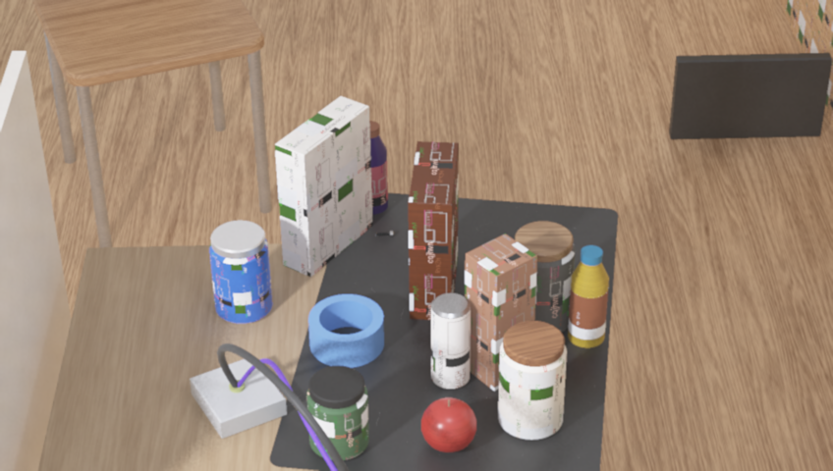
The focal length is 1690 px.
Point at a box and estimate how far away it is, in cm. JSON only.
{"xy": [432, 225], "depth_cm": 235.7}
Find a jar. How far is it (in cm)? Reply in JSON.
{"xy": [531, 380], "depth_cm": 218.5}
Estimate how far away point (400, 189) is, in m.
4.03
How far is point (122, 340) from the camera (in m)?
2.43
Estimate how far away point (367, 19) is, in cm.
469.4
